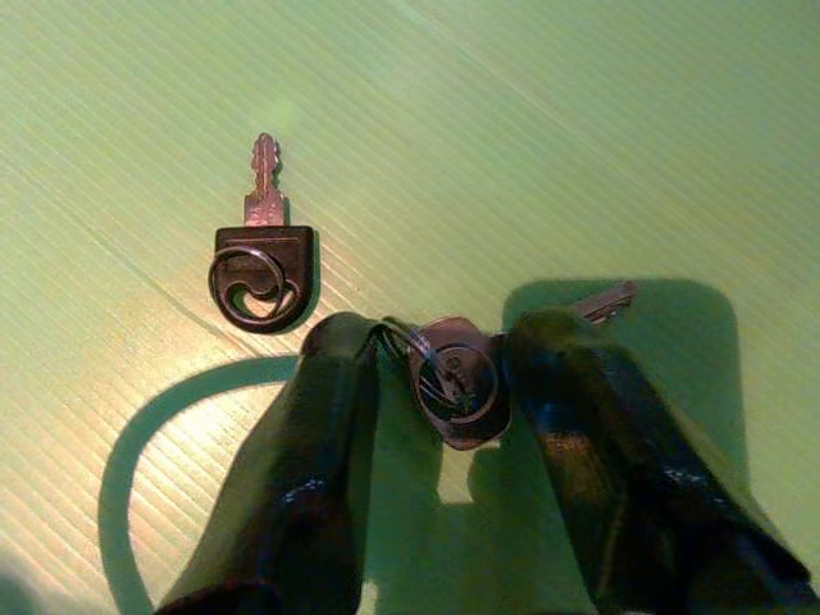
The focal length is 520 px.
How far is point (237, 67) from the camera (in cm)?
13.9
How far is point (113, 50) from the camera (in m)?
0.142
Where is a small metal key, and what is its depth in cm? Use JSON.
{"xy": [263, 259], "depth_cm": 12.0}
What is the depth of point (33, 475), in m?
0.116
